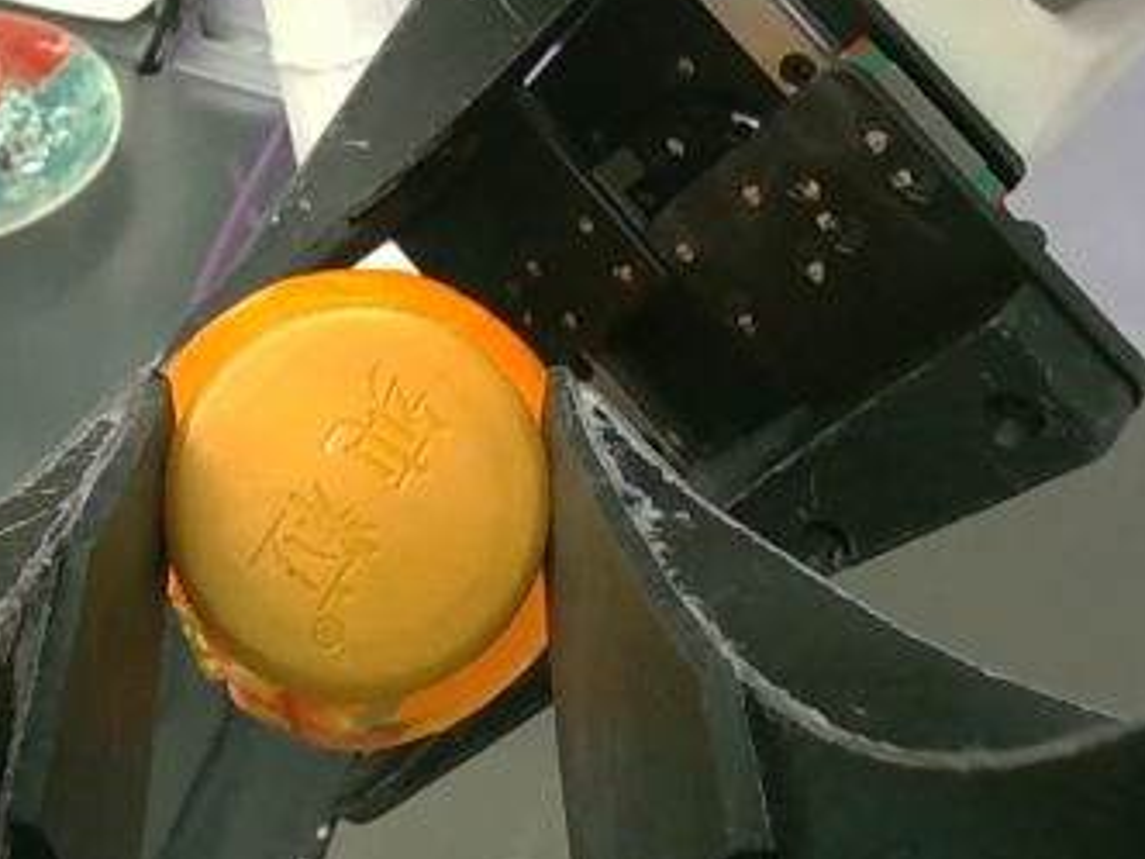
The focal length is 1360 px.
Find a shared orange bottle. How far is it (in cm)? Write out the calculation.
Position in the image: (356, 505)
Edge pixels: (358, 270), (358, 750)
Span in the image = 750 - 270 = 480 px
True span: about 4.9 cm
Distance = focal length * true span / span in the image = 1360 * 4.9 / 480 = 13.9 cm
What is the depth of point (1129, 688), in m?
0.632
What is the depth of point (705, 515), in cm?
10.6
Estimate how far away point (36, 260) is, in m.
0.780
